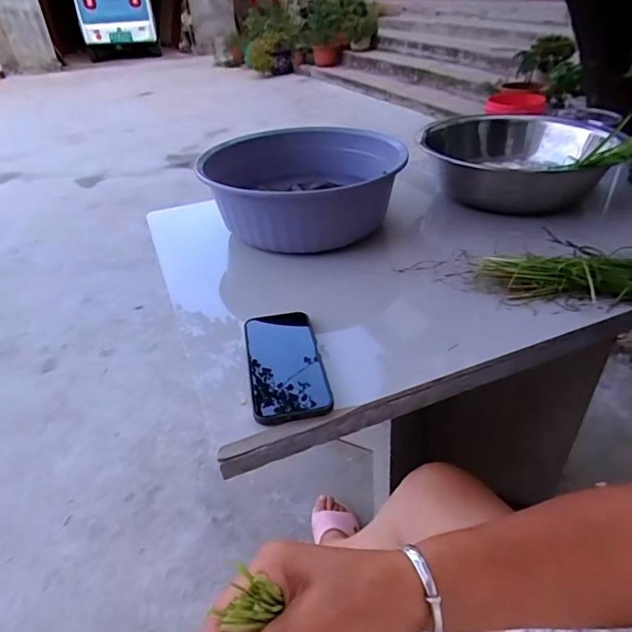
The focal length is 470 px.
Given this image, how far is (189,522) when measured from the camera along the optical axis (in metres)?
1.04

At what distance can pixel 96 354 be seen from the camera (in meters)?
1.60

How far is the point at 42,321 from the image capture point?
172.1 cm

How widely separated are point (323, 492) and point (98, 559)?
1.674 feet

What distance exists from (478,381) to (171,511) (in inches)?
33.36

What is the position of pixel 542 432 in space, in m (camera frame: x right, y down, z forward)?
(0.462, 0.238, 0.951)

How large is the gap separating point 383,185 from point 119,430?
3.419 feet

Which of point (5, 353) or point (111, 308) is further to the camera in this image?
point (111, 308)

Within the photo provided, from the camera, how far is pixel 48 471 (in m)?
1.23

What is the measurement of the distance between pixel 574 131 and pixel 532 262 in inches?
18.85

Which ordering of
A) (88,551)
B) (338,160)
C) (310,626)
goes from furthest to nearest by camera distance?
(88,551) > (338,160) > (310,626)

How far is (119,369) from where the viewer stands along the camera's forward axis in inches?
61.07

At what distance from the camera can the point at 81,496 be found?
45.64 inches

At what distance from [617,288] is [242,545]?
908 millimetres

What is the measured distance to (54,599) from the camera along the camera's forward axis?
0.95m

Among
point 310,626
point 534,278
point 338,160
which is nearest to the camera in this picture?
point 310,626

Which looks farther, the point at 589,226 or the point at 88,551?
the point at 88,551

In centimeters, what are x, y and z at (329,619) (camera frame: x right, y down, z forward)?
(0.7, 15.7, 24.1)

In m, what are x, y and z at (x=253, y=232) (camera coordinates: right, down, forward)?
(-0.093, -0.124, 0.687)

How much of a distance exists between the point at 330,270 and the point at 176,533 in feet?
2.40

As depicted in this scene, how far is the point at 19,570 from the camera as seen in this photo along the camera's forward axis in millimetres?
1022

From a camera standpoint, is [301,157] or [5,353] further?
[5,353]

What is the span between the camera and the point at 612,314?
0.56m
